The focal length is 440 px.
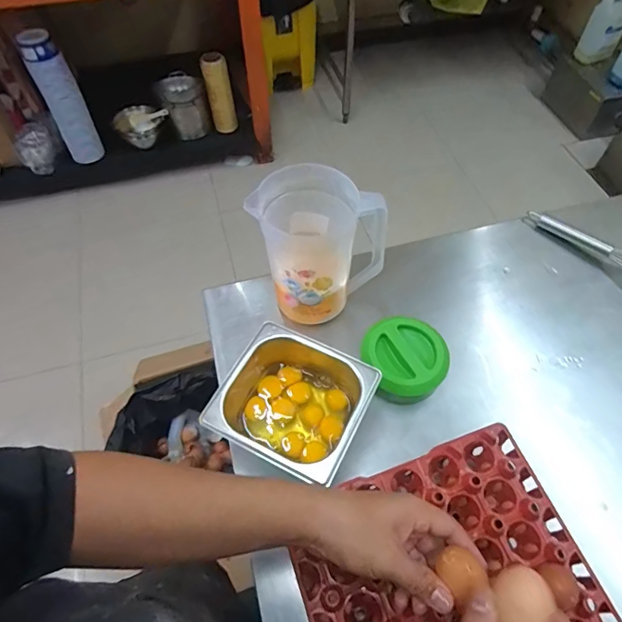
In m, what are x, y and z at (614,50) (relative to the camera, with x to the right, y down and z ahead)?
(1.409, -1.207, 1.999)

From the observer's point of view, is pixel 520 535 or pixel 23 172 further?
pixel 23 172

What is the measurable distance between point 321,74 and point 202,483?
7.918 feet

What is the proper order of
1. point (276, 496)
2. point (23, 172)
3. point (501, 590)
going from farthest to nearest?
point (23, 172), point (276, 496), point (501, 590)

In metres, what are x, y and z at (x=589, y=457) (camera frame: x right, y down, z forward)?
(0.385, 0.204, 0.596)

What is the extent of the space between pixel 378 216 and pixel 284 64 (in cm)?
213.1

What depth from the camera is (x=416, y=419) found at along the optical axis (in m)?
0.630

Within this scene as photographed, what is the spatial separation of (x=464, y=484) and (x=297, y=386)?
25.4 centimetres

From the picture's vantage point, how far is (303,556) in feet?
1.518

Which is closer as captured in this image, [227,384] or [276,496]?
[276,496]

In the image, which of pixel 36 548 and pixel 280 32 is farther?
pixel 280 32

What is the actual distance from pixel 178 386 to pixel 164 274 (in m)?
1.309

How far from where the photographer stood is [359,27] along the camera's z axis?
2.294 m

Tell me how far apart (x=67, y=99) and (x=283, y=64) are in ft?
3.587

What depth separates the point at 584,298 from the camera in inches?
28.70

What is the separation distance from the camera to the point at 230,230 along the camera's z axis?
2207mm

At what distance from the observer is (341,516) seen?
14.30 inches

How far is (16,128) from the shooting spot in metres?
1.832

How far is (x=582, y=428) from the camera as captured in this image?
0.617 m

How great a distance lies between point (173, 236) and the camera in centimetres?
222.9

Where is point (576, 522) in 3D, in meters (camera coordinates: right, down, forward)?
(0.340, 0.271, 0.552)

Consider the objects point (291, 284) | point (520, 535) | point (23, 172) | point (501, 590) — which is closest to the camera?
point (501, 590)

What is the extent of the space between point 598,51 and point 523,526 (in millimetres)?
2380
